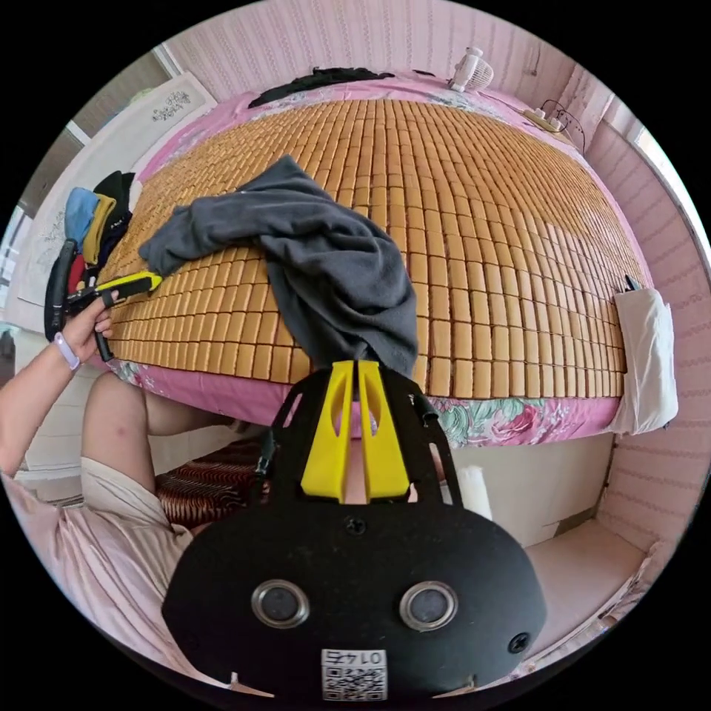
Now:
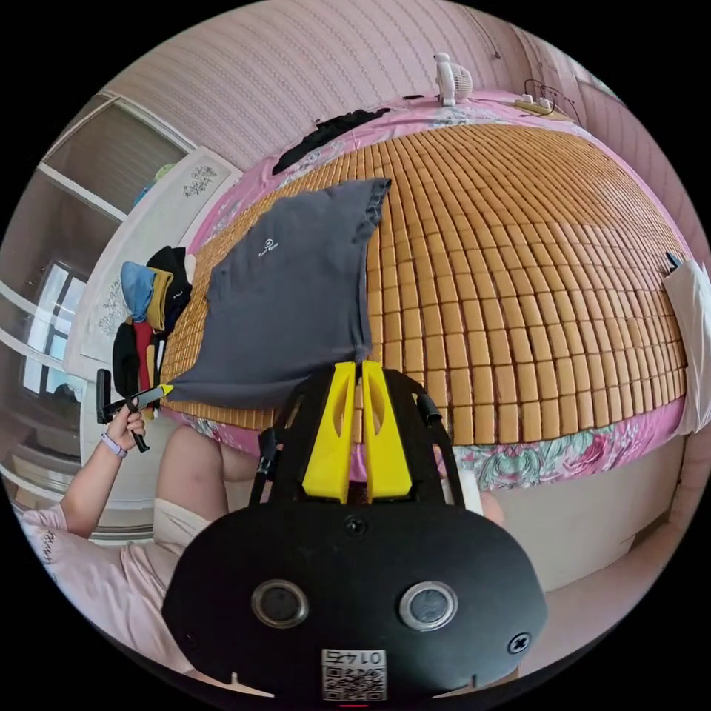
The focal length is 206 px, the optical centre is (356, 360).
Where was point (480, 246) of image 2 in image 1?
[439, 209]
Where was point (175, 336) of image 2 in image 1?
[106, 272]
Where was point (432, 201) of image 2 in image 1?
[404, 160]
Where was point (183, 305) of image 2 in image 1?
[119, 236]
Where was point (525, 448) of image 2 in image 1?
[455, 404]
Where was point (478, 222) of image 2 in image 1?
[443, 188]
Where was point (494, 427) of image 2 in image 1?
[425, 378]
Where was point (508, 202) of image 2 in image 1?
[479, 181]
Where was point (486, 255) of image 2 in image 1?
[444, 218]
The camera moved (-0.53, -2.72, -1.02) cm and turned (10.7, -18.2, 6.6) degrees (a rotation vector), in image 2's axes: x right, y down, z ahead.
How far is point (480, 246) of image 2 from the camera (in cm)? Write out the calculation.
In image 1: (439, 209)
Lens distortion: too large to triangulate
Depth by eye ~ 23.7 cm
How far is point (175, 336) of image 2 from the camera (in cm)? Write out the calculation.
In image 1: (106, 272)
Lens distortion: too large to triangulate
Depth by eye ~ 65.4 cm
